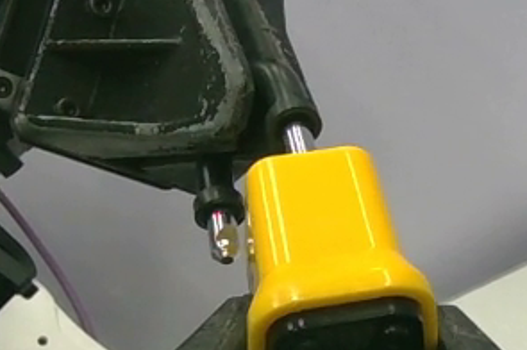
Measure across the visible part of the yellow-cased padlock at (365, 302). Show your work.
Actual size ~ 2.9 cm
Opposite edges: (250, 304), (434, 302)
Size in pixels = sqrt((434 - 250)**2 + (304 - 302)**2) = 184 px
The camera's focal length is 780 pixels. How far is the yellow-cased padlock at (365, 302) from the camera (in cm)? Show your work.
Depth = focal length * actual size / size in pixels = 780 * 2.9 / 184 = 12.3 cm
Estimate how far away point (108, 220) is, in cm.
76.3
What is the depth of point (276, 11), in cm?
19.3
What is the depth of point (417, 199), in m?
0.819
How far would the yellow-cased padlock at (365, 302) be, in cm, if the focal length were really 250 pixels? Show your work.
Depth = focal length * actual size / size in pixels = 250 * 2.9 / 184 = 3.9 cm
